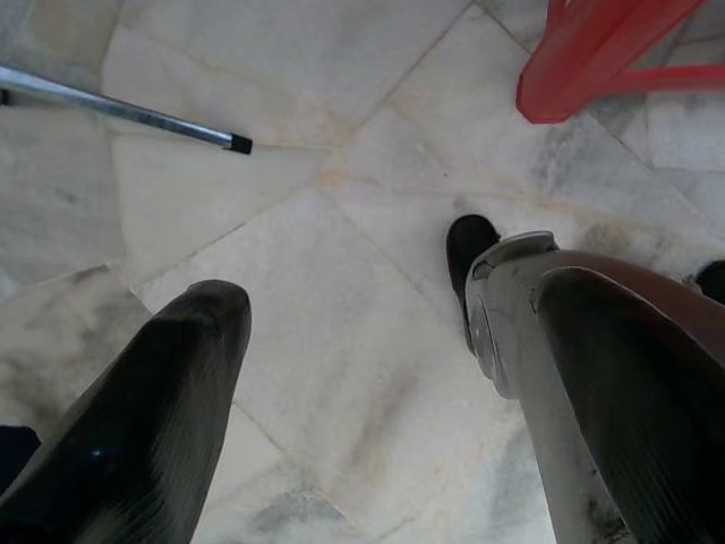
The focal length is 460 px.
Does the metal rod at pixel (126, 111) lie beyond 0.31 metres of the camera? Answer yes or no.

Yes.

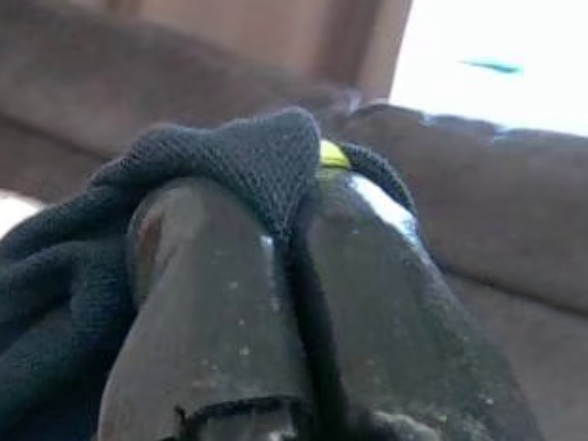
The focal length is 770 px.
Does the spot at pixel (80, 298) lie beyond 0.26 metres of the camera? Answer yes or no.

No.

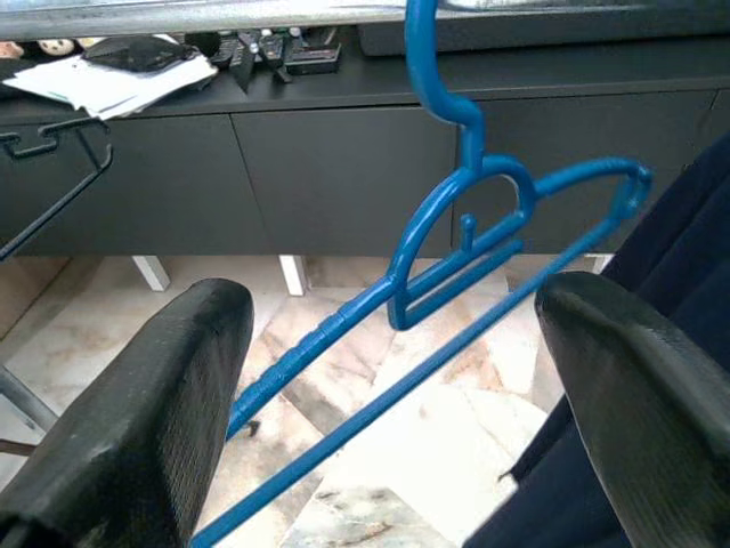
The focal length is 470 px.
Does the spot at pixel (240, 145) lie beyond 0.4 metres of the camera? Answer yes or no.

Yes.

